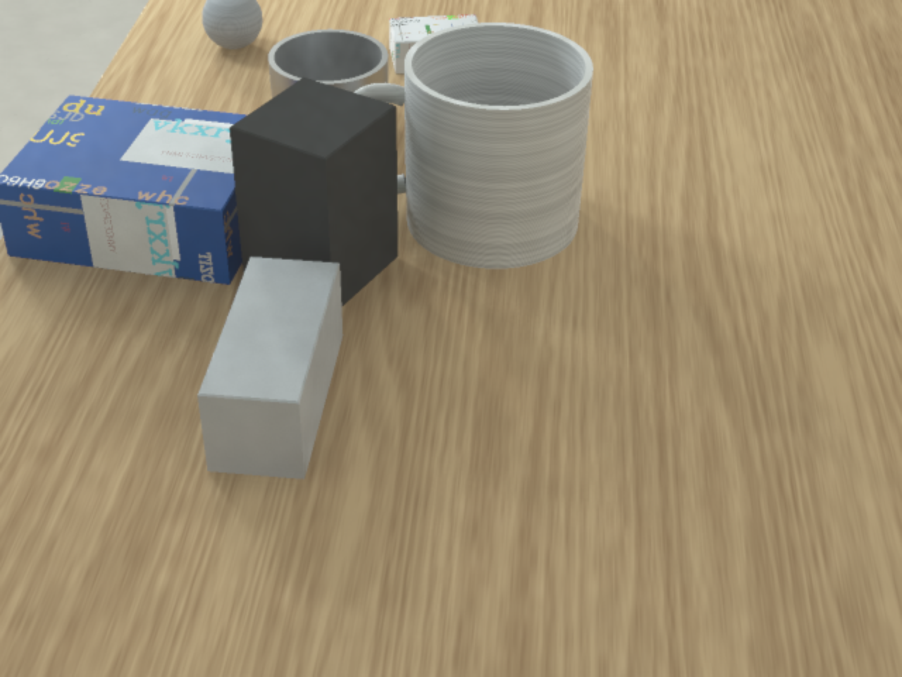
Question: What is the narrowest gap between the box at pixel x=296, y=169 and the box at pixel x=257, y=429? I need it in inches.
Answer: roughly 0.6 in

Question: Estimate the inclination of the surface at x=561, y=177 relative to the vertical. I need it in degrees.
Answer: roughly 1°

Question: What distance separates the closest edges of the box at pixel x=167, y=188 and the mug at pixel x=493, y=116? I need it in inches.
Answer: roughly 1.5 in

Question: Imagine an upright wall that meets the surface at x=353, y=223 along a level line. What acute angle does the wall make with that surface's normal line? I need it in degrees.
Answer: roughly 90°

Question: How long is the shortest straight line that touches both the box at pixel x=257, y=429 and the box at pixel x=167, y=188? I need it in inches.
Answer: roughly 1.6 in

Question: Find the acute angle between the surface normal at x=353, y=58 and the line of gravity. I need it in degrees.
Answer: roughly 89°

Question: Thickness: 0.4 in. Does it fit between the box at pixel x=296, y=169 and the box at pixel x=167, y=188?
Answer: no

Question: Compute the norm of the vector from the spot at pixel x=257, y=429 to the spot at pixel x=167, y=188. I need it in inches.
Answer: roughly 6.8 in

